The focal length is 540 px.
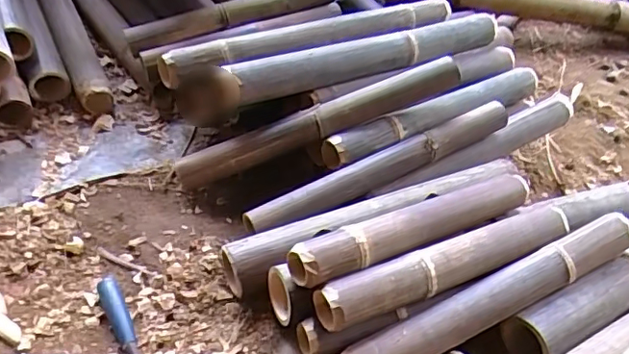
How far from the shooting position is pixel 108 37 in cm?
108.3

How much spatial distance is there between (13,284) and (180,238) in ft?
0.716

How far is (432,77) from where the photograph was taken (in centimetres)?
87.6

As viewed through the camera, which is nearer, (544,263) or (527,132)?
(544,263)

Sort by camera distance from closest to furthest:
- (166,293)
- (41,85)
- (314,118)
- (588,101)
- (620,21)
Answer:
(166,293) → (314,118) → (41,85) → (588,101) → (620,21)

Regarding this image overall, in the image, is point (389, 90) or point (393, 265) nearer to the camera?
point (393, 265)

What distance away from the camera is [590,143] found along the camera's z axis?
1.126m

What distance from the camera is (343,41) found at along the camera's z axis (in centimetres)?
93.4

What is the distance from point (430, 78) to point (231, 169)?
1.152 feet

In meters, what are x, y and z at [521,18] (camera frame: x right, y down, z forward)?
(0.532, -0.406, 1.394)

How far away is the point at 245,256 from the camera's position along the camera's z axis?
2.294ft

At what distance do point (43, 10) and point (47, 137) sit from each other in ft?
1.006

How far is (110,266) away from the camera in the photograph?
74.4 cm

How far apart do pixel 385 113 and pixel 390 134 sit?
0.132ft

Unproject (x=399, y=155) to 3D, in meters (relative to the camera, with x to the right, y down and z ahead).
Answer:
(0.133, -0.034, 0.847)

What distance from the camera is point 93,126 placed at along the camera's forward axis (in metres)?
0.930

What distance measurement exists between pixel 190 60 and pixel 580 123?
0.831m

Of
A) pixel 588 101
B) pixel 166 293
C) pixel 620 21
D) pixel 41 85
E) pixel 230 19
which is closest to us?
pixel 166 293

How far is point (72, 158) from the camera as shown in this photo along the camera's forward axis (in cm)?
86.6

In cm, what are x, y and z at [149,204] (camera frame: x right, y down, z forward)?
(-24.8, 4.1, 81.8)

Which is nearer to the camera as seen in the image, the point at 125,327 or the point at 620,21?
the point at 125,327

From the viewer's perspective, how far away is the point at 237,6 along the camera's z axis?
104.9 cm

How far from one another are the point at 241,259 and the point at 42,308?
261 millimetres
